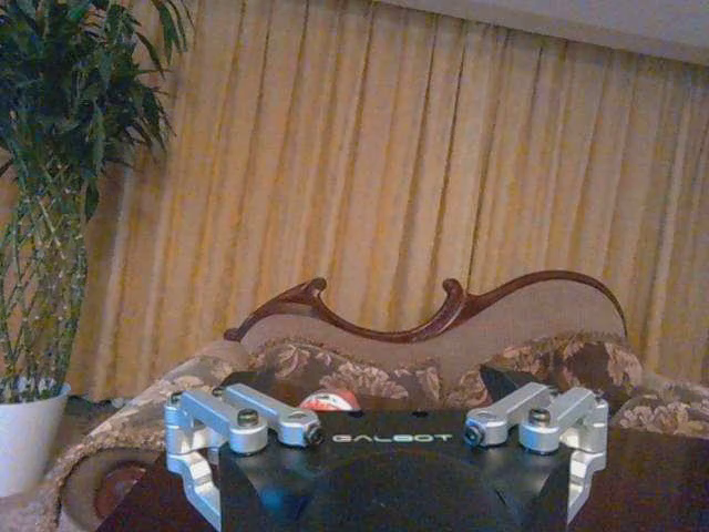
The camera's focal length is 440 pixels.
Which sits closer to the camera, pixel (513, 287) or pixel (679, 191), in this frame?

pixel (513, 287)

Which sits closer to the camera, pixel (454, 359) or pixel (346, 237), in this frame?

pixel (454, 359)

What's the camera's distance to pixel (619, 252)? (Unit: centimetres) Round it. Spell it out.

two hundred forty-four centimetres

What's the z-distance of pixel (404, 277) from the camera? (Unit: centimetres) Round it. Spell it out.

two hundred thirty-three centimetres

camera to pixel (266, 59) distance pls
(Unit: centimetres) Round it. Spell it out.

two hundred twenty-five centimetres

